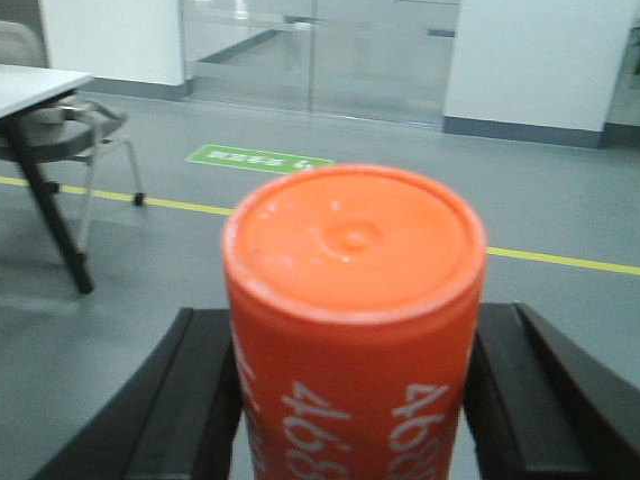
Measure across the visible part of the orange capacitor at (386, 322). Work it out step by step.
True size ~ 3.8 cm
Edges: (230, 322), (476, 322)
Size in the image = 476 - 230 = 246 px
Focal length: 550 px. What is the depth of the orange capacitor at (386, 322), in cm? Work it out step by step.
Depth = focal length * true size / size in the image = 550 * 3.8 / 246 = 8.5 cm
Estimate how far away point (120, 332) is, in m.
1.670
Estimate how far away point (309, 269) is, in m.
0.084
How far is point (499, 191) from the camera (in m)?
2.740
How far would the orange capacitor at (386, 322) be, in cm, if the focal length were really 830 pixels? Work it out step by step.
Depth = focal length * true size / size in the image = 830 * 3.8 / 246 = 12.8 cm
